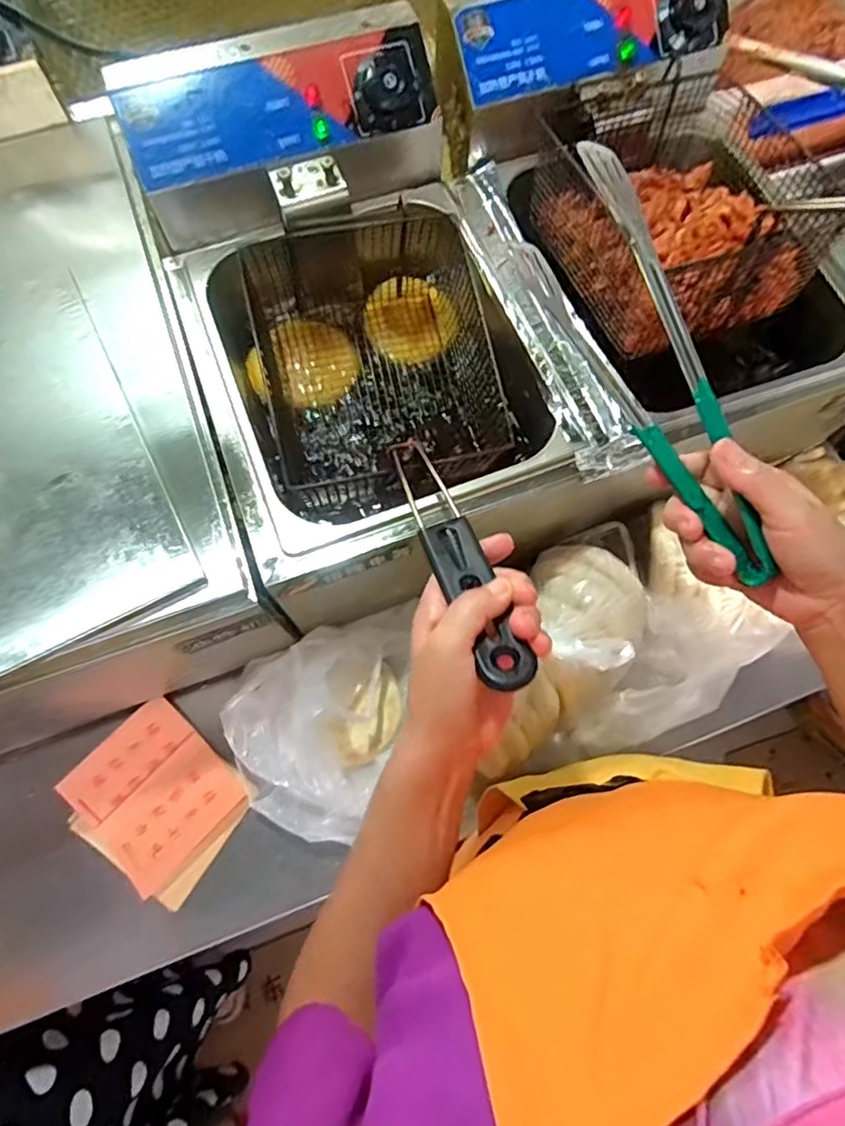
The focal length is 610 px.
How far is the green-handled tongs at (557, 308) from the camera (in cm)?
39.2
